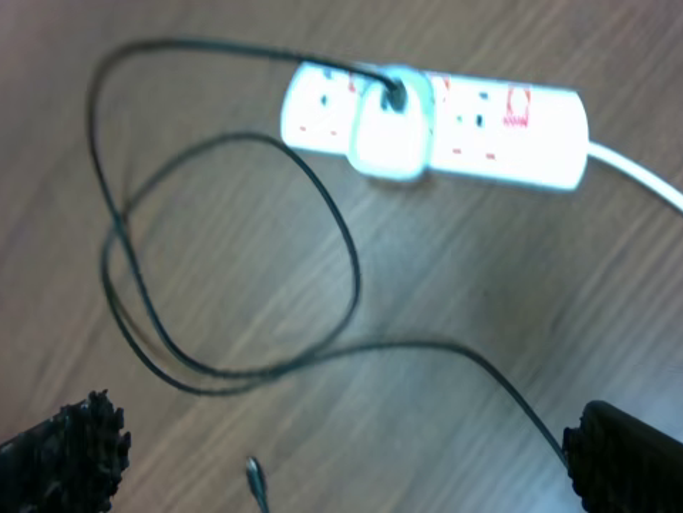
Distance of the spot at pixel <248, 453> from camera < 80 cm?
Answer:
yes
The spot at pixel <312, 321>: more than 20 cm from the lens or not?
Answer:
yes
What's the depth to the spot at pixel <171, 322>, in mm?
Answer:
372 mm
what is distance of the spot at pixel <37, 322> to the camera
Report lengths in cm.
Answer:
39.6 cm
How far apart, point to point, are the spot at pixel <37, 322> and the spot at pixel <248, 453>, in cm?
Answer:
21.2 cm
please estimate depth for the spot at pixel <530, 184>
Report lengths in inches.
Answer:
12.7 in
